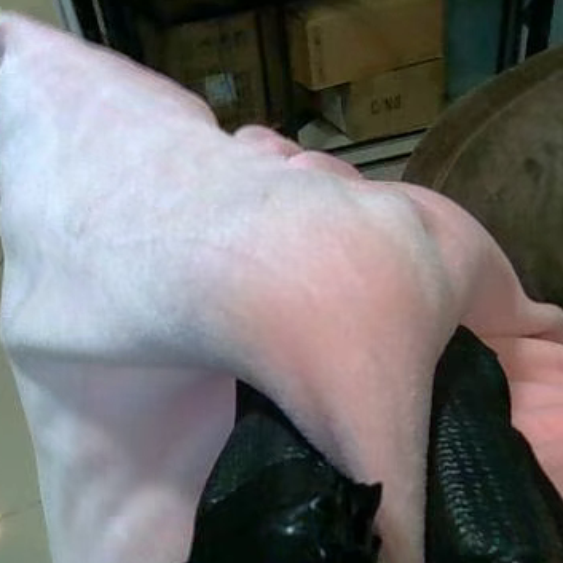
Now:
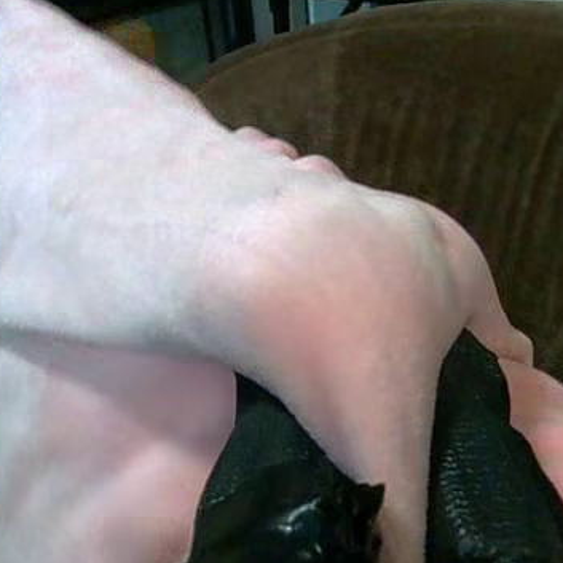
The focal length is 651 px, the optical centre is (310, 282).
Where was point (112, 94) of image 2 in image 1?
moved
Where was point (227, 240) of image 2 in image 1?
moved
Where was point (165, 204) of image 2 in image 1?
moved
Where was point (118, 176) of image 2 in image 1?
moved
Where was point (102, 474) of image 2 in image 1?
moved
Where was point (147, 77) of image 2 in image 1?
moved
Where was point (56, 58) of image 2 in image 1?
moved
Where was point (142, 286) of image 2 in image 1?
moved
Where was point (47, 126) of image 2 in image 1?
moved
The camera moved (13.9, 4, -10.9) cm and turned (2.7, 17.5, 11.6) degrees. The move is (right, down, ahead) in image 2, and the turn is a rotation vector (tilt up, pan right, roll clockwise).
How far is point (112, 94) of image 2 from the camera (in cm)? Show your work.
Same point in image 1: it moved, so can't triangulate
Depth ≈ 14.9 cm
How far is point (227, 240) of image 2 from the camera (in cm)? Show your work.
Same point in image 1: it moved, so can't triangulate
Depth ≈ 6.9 cm
